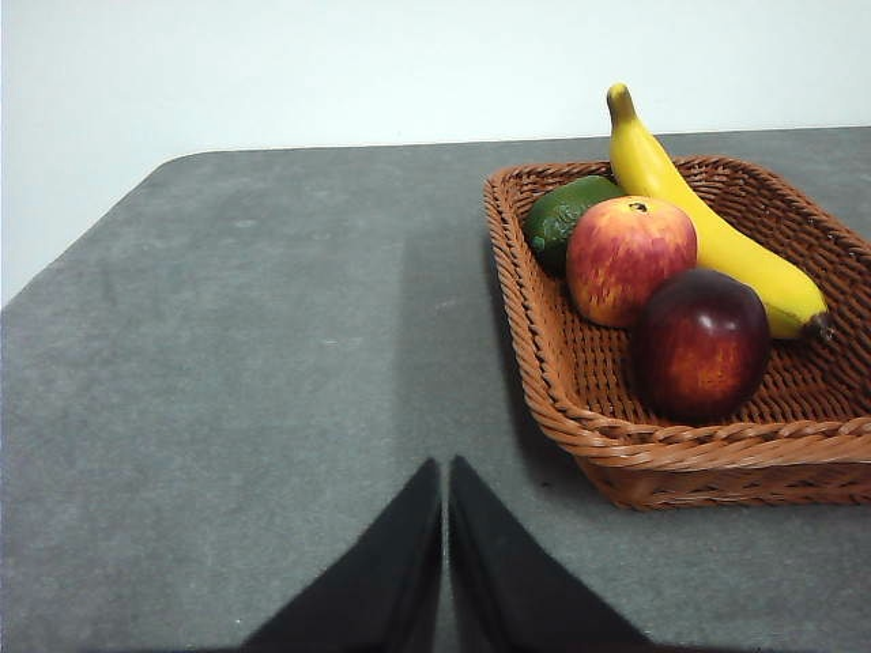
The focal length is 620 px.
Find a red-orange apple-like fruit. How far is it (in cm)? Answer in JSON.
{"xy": [633, 241], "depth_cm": 32.2}
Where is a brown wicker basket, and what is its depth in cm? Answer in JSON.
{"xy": [796, 442], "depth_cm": 21.5}
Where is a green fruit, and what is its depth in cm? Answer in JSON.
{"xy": [554, 214], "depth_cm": 39.0}
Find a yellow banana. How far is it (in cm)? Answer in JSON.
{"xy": [643, 166], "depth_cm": 39.8}
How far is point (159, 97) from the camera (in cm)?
66.7
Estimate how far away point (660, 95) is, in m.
0.701
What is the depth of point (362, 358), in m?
0.359
